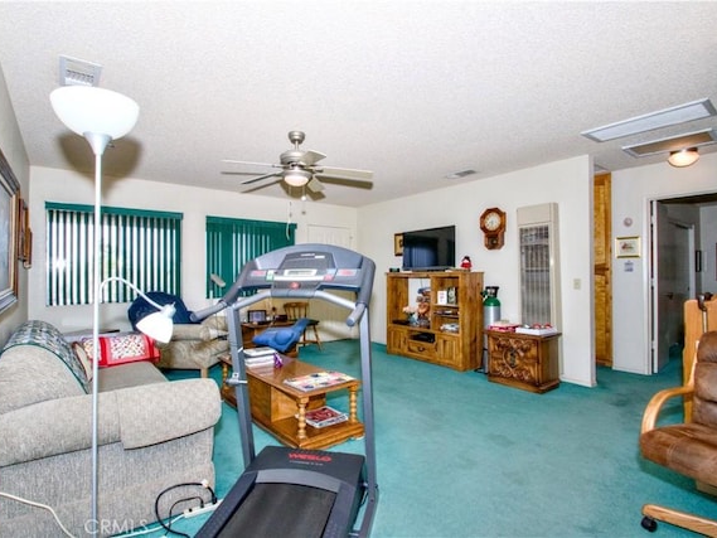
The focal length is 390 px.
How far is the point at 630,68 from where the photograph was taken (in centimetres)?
240

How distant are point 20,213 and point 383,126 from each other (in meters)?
2.97

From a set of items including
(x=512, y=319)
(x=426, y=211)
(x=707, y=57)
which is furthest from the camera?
(x=426, y=211)

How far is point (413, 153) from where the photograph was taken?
394cm

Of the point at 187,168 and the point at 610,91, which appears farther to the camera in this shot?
the point at 187,168

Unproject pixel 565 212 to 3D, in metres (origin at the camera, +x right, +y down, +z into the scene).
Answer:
(2.22, -0.61, 4.33)

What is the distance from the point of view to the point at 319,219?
6.59 metres

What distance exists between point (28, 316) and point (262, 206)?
10.4 ft

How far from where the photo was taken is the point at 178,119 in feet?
9.92

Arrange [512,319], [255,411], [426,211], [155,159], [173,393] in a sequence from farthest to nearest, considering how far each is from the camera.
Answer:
[426,211] → [512,319] → [155,159] → [255,411] → [173,393]

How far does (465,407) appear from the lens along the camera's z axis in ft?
11.5

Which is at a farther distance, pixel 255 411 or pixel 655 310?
pixel 655 310

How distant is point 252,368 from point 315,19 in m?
2.55

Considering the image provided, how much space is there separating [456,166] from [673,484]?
130 inches

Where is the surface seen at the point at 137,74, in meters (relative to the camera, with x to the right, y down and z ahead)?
(-1.33, -1.17, 2.34)

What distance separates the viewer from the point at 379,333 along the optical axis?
21.9 feet

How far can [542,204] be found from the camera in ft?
14.5

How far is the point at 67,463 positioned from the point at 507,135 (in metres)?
3.73

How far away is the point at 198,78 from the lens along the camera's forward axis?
7.85ft

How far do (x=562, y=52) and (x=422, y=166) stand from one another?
231 centimetres

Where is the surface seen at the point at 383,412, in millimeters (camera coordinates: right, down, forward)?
(210, 1214, 3344)

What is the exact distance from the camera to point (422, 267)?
18.3ft
